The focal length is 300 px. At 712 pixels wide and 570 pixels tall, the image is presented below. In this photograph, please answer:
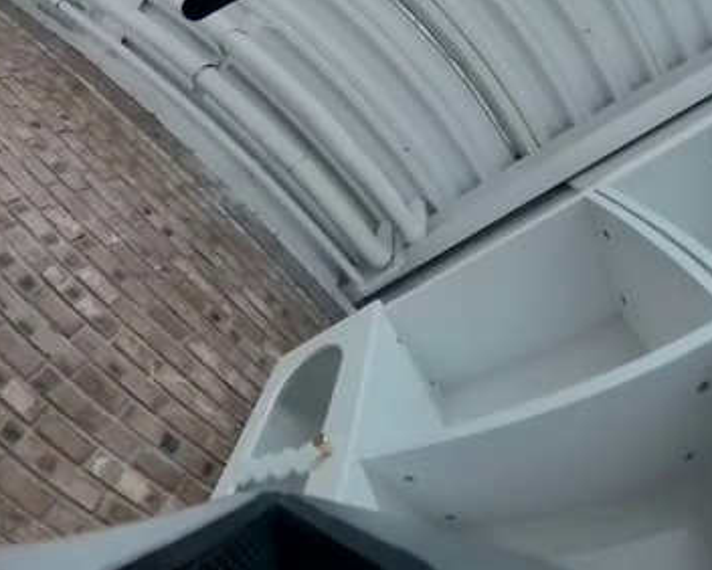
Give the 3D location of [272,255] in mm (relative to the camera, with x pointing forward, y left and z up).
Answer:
(1144, 315, 118)

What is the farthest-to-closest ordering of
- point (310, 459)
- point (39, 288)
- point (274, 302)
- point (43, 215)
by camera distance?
point (274, 302)
point (43, 215)
point (39, 288)
point (310, 459)

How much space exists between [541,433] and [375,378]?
23.9 cm

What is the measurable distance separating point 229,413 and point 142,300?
35.0 centimetres

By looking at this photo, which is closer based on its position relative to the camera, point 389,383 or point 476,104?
point 389,383

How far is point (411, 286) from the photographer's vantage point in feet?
4.667

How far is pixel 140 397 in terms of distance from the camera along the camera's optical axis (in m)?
0.489

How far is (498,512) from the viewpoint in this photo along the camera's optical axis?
1.050 ft

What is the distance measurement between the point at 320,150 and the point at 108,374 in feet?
3.978

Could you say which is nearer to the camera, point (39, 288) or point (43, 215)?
point (39, 288)

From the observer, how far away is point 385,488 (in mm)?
320

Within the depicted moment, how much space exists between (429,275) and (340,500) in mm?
1211

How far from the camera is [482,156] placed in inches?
53.99

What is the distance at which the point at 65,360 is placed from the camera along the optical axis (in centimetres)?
40.0

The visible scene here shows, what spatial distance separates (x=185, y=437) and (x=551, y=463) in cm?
63.5

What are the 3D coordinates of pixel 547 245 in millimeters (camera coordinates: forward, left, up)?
(493, -316, 73)

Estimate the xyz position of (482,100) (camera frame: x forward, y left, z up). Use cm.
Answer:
(126.8, -56.0, 80.2)

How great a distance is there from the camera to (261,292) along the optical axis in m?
0.983

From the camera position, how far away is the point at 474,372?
63.0 cm

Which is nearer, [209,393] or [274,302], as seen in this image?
[209,393]

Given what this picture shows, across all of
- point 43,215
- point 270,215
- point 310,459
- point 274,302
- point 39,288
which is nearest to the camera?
point 310,459

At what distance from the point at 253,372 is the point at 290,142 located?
0.796 meters

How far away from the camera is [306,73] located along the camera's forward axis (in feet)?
4.101
